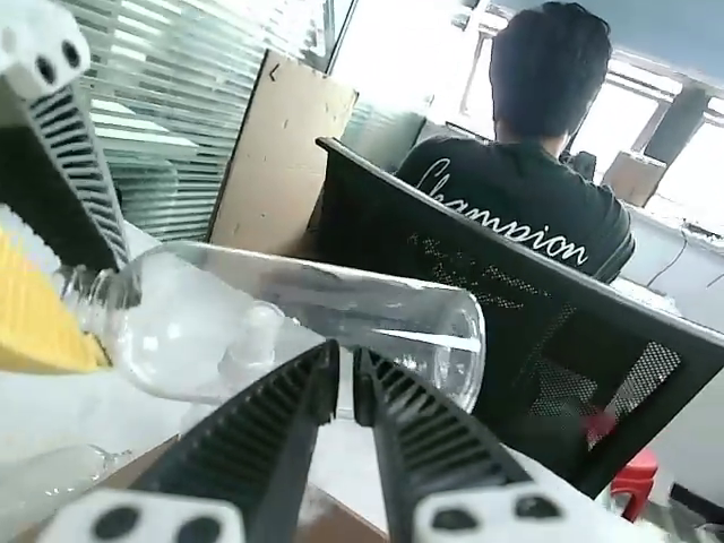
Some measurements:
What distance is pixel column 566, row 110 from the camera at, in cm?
76cm.

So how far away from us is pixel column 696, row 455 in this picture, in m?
1.72m.

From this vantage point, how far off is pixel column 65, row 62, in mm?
109mm.

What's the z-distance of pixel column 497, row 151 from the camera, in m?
0.77m.

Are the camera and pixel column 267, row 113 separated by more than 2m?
No.

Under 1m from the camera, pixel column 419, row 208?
Yes.

